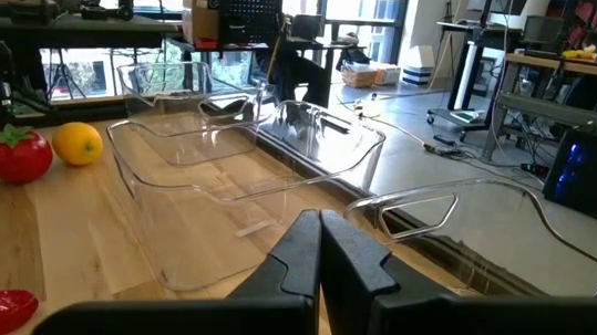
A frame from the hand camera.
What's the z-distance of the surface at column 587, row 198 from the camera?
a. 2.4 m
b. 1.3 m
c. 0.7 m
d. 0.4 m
a. 2.4 m
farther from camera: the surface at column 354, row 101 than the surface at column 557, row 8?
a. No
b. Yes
b. Yes
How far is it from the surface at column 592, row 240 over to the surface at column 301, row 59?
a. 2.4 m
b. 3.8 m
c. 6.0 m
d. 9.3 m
a. 2.4 m
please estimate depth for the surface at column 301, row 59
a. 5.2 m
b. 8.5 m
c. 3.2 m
c. 3.2 m
